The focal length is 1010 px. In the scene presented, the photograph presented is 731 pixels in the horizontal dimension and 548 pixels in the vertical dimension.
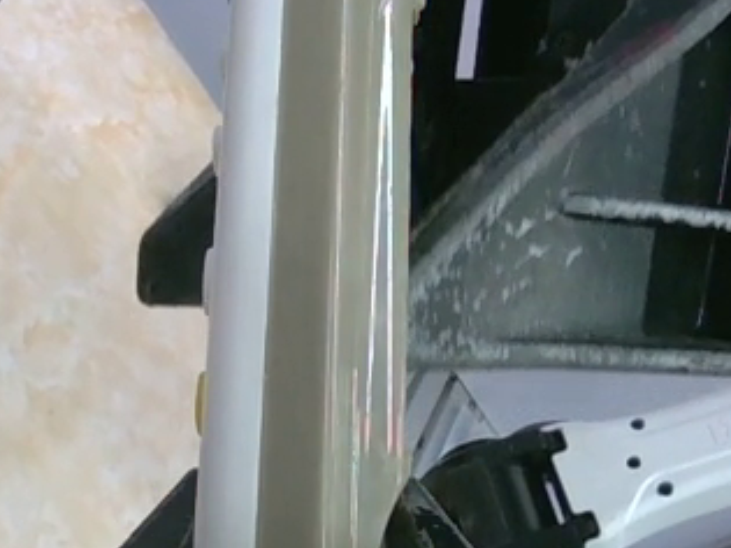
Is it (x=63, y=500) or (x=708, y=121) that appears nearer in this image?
(x=708, y=121)

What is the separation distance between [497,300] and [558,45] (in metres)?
0.080

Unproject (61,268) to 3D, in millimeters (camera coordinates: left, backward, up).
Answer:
(161, -522, 3)

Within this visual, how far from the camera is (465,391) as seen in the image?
2.841 ft

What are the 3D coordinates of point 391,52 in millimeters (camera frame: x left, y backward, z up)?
(-3, -120, 25)

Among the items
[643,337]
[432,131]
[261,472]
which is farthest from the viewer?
[432,131]

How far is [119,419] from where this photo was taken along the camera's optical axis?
19.66 inches

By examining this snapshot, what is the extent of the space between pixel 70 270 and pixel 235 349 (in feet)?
1.479

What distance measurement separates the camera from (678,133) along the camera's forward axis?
0.166m

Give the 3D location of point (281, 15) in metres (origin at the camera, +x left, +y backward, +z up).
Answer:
(0.009, -0.110, 0.027)

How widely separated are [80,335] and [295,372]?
433 millimetres

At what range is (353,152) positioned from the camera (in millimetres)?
108

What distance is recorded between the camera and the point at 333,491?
0.316ft

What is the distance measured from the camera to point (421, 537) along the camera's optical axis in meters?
0.113

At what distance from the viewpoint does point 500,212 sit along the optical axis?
0.139 meters

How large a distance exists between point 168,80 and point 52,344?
0.289 m

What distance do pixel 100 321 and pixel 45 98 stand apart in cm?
14.8

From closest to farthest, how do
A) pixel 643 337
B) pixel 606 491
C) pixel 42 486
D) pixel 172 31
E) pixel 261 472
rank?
pixel 261 472 → pixel 643 337 → pixel 42 486 → pixel 606 491 → pixel 172 31

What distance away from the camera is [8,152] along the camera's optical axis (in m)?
0.534

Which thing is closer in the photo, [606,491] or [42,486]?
[42,486]

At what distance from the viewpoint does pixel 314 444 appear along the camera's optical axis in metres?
0.097

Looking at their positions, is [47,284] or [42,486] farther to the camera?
[47,284]

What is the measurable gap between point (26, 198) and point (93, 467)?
154 mm
